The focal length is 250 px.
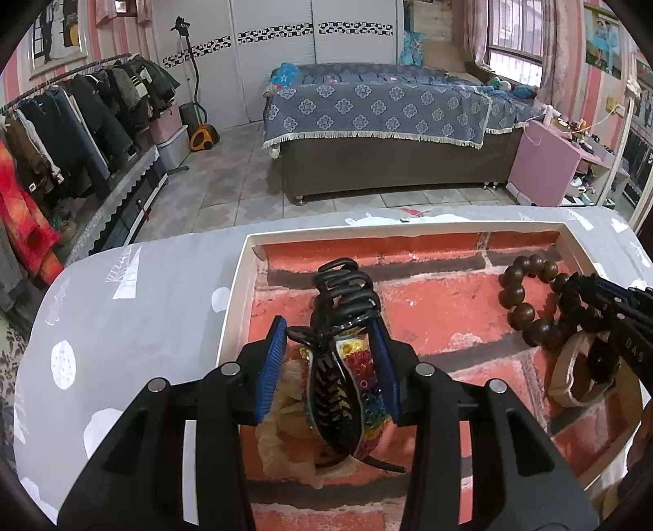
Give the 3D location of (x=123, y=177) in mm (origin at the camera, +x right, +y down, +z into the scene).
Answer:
(-1462, -597, 1307)

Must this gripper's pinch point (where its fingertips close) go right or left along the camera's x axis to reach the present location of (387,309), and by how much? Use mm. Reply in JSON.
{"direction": "right", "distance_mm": 45}

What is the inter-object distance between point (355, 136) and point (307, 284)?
3.957ft

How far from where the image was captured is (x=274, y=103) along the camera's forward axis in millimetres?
1015

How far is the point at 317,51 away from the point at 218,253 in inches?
124.29

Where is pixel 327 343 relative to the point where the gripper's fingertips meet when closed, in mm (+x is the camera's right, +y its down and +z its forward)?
(1, 1, -25)

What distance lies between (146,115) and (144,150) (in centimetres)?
41.1

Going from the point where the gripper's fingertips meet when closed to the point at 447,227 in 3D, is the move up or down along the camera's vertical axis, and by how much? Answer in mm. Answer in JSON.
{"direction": "up", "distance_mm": 62}

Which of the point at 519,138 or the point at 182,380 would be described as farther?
the point at 519,138

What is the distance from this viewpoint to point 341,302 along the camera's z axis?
13.2 centimetres

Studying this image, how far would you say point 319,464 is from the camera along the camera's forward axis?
8.5cm

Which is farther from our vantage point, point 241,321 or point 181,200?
point 181,200

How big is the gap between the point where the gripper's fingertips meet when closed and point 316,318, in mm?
7

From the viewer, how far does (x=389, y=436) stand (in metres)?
0.118

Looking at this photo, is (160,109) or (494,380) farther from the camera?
(160,109)

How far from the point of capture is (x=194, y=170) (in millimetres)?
2063

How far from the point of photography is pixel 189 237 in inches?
9.62

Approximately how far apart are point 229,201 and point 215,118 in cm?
183.0

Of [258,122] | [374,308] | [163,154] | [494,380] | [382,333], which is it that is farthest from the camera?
[258,122]

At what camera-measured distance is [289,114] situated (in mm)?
1058

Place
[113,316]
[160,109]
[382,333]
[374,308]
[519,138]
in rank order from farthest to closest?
[160,109] → [519,138] → [113,316] → [374,308] → [382,333]

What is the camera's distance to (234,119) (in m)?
2.670

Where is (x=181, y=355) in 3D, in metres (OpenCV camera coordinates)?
(-0.108, 0.071, 0.156)

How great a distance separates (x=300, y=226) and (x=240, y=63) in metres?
3.151

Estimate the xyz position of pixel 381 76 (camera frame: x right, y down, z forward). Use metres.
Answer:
(0.573, -1.893, 2.062)

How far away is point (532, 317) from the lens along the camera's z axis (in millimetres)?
140

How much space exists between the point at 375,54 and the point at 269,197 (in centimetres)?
240.1
